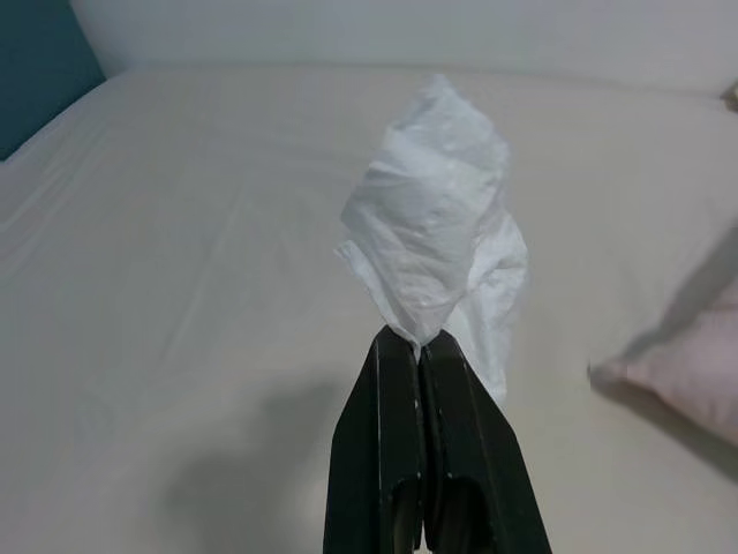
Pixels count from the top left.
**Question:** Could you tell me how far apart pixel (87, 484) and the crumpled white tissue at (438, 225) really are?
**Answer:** Approximately 364mm.

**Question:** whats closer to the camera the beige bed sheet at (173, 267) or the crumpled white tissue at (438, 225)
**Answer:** Going with the crumpled white tissue.

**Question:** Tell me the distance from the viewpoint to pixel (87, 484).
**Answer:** The depth is 338mm.

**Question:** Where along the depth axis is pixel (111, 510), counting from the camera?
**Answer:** About 323mm from the camera.

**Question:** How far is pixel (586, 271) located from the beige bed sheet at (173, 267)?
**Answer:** Estimated: 408mm.

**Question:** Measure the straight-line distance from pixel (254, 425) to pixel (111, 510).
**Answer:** The distance is about 108mm.

